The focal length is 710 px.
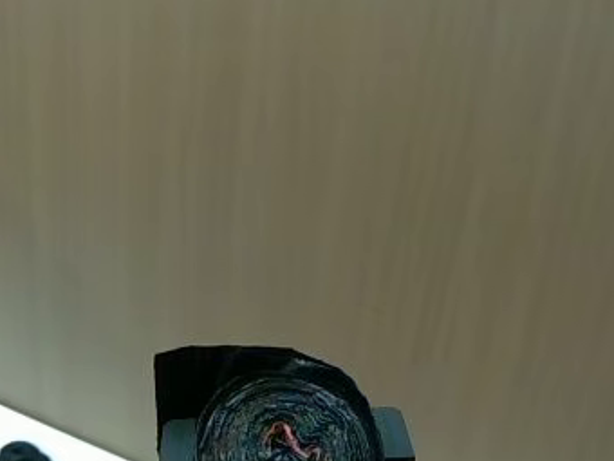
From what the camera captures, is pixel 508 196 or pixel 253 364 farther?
pixel 508 196

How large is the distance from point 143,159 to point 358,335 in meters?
0.206

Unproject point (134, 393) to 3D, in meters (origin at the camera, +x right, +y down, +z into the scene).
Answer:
(-0.149, 0.141, 0.609)

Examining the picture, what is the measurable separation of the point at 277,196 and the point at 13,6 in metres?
0.261

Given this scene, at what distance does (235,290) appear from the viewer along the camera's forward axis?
536mm

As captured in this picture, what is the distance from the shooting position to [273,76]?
472 mm

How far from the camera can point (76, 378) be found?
63.3 centimetres

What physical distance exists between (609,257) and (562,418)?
113mm

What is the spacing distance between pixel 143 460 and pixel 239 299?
202 millimetres

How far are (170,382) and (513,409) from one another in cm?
37.1

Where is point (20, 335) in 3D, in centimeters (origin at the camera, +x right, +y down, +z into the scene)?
(-26.6, 9.8, 64.7)

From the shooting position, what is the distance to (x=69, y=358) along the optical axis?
62.9 cm

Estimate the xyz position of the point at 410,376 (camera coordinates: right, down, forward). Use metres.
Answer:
(0.071, 0.101, 0.498)

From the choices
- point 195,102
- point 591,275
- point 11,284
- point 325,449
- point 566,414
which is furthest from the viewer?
point 11,284

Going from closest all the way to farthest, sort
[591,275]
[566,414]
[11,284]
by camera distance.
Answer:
[591,275] < [566,414] < [11,284]

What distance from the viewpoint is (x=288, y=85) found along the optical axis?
18.51 inches

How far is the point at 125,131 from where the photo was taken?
532 millimetres

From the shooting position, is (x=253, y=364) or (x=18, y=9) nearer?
(x=253, y=364)

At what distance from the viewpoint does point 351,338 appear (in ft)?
1.668

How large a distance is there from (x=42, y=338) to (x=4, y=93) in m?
0.222

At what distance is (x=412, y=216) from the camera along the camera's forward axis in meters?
0.463

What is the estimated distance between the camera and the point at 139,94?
0.518 m

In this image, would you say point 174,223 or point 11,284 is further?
point 11,284
